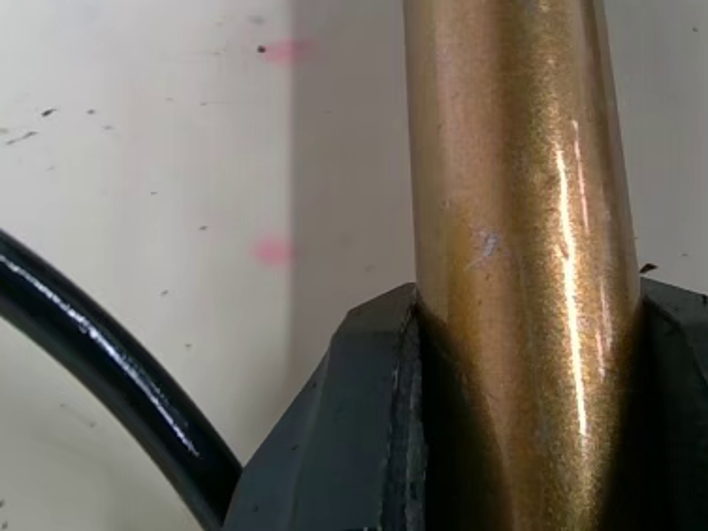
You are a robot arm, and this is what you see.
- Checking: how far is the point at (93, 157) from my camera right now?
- 126 millimeters.
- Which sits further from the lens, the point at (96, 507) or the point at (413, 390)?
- The point at (96, 507).
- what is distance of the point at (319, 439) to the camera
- 66 millimeters.
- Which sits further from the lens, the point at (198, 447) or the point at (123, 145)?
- The point at (123, 145).
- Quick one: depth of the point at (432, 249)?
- 86 millimeters.
